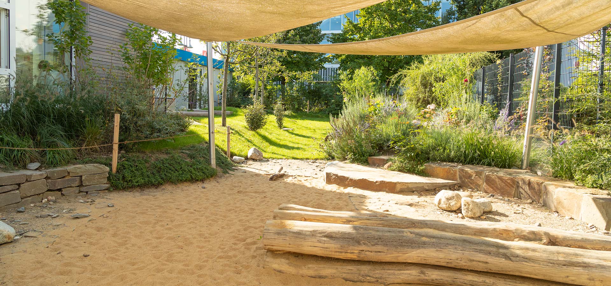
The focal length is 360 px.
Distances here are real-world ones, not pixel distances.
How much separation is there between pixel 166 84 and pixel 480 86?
7.98 meters

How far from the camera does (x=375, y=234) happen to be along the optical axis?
95.7 inches

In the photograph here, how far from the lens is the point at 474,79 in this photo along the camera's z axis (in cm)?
935

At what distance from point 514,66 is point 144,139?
7.29 meters

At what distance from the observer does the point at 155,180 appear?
5.06 metres

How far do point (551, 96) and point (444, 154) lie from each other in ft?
6.72

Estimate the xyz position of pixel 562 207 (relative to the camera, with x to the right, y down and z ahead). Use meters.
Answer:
(2.69, 0.67, 3.71)

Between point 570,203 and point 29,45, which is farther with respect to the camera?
point 29,45

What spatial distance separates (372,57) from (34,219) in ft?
63.7

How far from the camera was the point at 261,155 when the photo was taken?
8.12m

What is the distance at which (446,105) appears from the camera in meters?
9.30

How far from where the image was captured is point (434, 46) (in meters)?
3.29

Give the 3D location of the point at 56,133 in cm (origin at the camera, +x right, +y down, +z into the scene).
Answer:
(-325, -12, 465)

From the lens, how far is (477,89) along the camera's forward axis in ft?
32.2

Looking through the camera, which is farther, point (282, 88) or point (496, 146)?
point (282, 88)

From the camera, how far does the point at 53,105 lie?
15.9 feet

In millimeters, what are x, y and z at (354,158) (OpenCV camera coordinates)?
(916, 285, 6703)

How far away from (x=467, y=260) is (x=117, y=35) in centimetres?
785

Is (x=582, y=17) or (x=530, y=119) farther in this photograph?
(x=530, y=119)

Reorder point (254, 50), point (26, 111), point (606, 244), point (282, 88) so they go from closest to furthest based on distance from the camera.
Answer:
point (606, 244), point (26, 111), point (254, 50), point (282, 88)

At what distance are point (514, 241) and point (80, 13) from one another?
660 centimetres

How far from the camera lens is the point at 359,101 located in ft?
28.4

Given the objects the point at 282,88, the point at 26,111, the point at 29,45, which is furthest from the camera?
the point at 282,88
